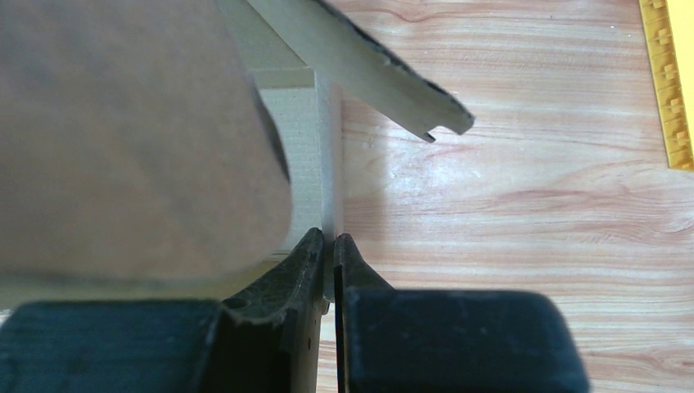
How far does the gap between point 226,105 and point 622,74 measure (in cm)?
19.3

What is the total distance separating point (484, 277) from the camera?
19.3cm

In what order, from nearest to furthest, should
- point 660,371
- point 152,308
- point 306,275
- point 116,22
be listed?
point 152,308, point 306,275, point 116,22, point 660,371

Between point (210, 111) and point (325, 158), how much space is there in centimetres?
6.1

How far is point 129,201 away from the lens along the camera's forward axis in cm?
18.0

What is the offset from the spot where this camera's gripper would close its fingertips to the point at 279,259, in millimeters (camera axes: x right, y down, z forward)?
(-29, 18, 43)

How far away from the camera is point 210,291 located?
19.4 cm

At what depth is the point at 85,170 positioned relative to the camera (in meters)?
0.176

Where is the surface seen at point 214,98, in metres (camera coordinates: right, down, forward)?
(-0.064, -0.047, 0.173)

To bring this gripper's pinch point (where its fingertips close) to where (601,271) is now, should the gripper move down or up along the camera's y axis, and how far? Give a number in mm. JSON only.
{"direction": "down", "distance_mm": 24}

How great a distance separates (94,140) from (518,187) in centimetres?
21.6

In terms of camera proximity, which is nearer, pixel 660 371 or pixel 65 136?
pixel 65 136

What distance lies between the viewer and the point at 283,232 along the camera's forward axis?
0.189m

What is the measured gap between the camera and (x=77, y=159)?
6.86 inches

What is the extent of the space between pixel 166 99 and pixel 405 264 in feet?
0.493

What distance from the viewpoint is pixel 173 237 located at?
186 mm

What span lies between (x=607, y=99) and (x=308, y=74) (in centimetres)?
14.7

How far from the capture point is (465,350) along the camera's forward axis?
1.19 inches

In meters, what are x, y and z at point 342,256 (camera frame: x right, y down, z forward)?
(0.000, 0.019, 0.107)

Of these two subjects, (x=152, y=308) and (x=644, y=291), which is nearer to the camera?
(x=152, y=308)

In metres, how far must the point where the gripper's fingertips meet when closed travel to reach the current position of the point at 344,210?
0.044

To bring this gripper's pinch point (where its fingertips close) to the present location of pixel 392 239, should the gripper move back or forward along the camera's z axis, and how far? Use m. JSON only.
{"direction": "forward", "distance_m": 0.044}

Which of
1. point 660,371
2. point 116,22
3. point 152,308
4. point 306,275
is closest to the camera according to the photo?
point 152,308

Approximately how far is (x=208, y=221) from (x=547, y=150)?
179 mm

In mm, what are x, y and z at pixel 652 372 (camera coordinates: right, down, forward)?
(175, 101, 198)

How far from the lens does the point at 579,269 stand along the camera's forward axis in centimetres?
18.9

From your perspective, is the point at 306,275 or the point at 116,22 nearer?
the point at 306,275
